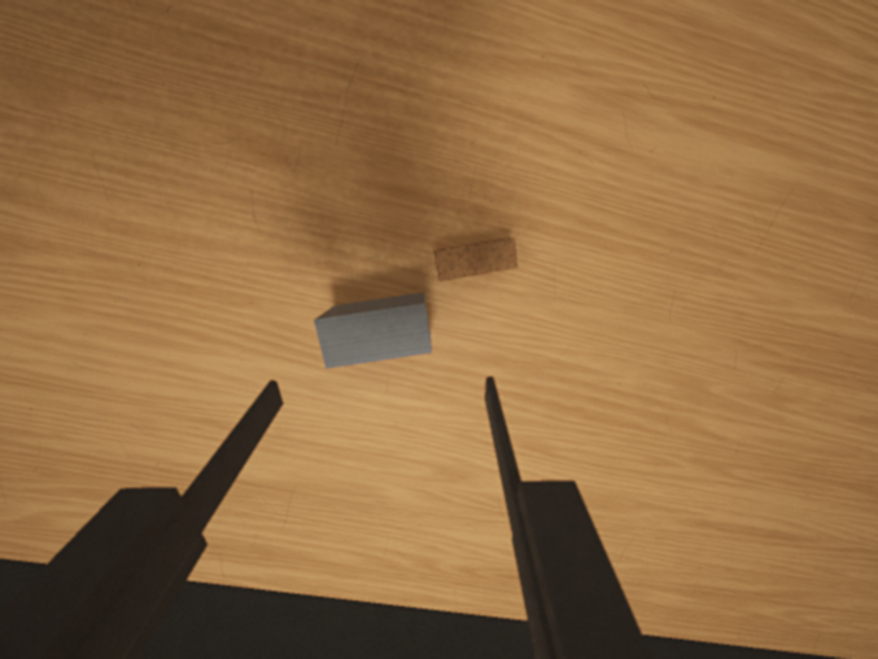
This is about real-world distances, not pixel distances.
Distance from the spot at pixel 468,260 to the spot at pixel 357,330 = 9 centimeters
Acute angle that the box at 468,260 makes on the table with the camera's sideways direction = 9°
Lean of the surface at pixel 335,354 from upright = 90°
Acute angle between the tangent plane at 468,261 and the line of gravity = 90°
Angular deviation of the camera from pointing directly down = 15°
